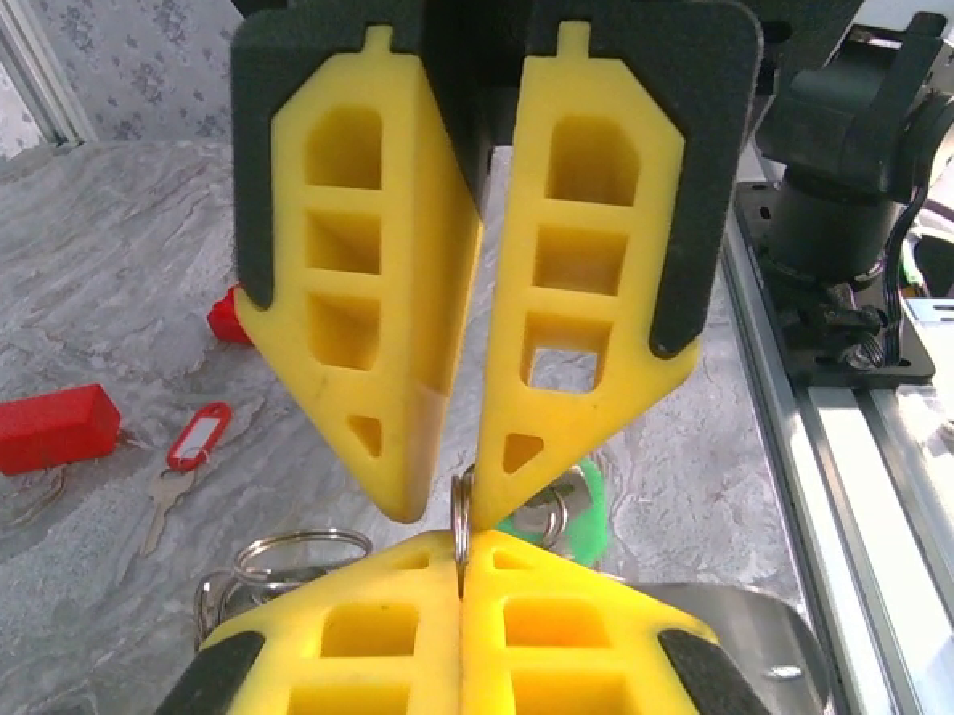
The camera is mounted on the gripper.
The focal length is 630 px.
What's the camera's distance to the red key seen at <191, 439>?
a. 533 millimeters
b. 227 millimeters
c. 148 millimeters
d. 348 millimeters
d.
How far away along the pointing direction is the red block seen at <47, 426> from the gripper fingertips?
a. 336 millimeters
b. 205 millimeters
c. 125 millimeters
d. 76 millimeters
b.
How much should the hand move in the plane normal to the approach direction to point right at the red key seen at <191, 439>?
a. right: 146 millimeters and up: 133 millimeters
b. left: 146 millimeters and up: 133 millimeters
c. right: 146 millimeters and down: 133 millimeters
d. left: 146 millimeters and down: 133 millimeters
d.
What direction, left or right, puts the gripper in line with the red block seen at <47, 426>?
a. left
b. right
a.
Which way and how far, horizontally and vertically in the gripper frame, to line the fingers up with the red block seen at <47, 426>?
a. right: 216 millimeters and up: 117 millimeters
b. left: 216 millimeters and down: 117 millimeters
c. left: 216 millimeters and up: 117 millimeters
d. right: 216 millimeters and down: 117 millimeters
b.
